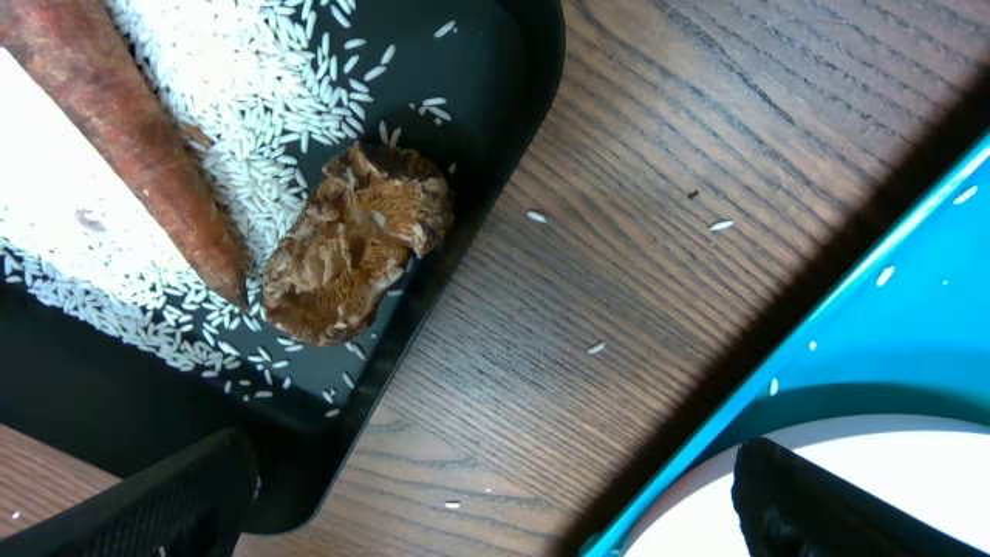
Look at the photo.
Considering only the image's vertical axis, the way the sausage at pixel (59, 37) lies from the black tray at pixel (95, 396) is up.
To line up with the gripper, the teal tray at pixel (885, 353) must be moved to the left in this image.
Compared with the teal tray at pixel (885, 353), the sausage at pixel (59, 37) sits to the left in the photo.
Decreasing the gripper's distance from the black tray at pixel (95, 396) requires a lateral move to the left.
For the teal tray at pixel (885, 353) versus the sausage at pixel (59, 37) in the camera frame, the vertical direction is down.
